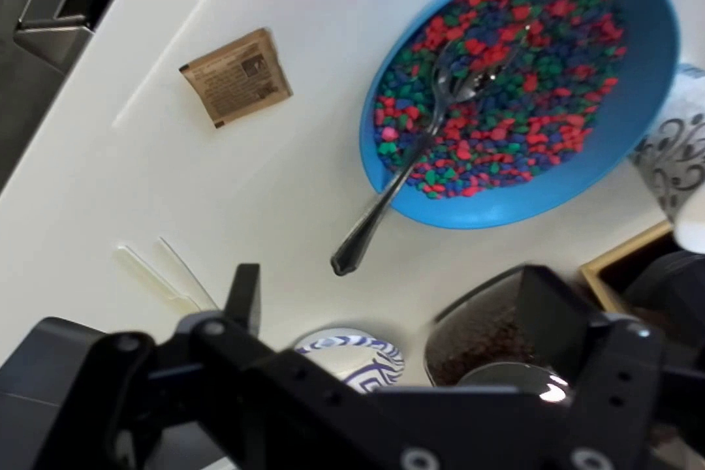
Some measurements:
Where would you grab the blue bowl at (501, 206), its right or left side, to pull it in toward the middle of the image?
Left.

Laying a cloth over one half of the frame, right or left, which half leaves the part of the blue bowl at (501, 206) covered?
Right.

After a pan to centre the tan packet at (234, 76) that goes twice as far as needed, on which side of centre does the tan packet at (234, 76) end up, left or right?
Right.

